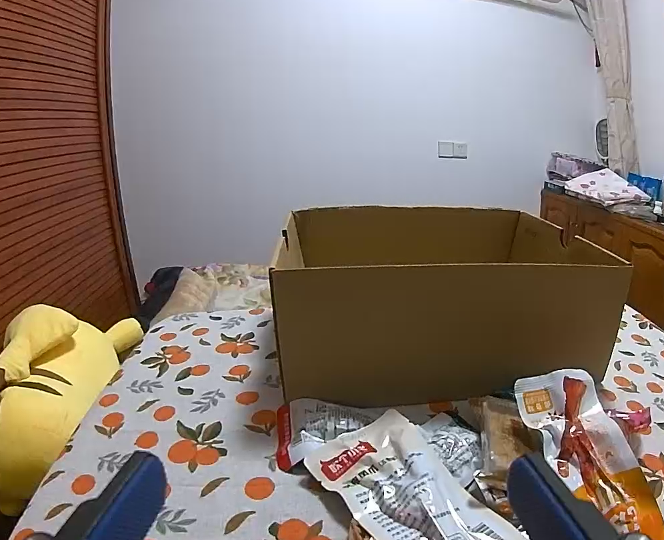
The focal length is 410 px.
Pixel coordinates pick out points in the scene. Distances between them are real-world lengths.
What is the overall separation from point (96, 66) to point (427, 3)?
1.75 meters

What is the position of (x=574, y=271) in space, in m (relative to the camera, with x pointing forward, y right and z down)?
(0.286, 0.192, -0.005)

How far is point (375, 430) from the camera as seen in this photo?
26.8 centimetres

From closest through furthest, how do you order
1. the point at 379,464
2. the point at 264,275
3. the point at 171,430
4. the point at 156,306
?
the point at 379,464 < the point at 171,430 < the point at 156,306 < the point at 264,275

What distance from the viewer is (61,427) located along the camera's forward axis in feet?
1.34

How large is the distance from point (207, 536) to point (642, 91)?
2589 mm

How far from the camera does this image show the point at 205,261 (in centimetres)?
231.1

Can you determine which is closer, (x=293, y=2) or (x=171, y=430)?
(x=171, y=430)

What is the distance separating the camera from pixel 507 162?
87.55 inches

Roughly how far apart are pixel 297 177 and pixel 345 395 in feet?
6.53

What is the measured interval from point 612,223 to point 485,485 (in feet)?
6.25

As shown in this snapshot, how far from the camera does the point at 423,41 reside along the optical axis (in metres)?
1.99

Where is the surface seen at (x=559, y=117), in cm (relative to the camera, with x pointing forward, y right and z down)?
(212.7, 137.2, -99.6)

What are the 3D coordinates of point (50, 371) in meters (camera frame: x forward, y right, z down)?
(0.513, -0.440, 0.137)

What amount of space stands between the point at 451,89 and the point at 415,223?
1.93 m

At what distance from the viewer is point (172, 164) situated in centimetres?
211.8

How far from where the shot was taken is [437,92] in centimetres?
208.8

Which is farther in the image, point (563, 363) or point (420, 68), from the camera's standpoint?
point (420, 68)

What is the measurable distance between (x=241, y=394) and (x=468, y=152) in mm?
2195

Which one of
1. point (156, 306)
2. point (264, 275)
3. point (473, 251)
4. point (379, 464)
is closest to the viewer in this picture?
point (379, 464)

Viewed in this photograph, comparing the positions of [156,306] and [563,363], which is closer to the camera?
[563,363]

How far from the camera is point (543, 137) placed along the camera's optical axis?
217.2cm

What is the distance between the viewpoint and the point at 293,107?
2079 millimetres
